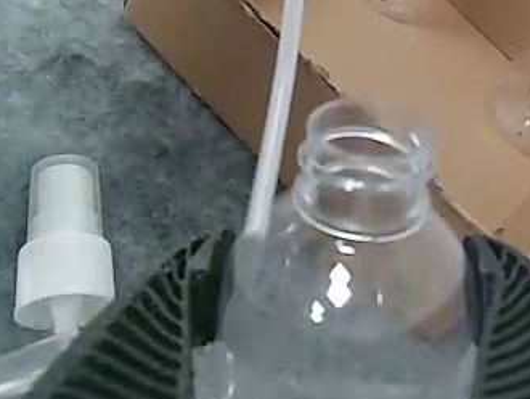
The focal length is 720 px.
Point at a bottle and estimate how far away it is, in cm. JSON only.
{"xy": [346, 341], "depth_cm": 10.8}
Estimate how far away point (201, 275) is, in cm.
11.3
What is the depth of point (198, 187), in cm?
27.3
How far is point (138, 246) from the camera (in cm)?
24.6
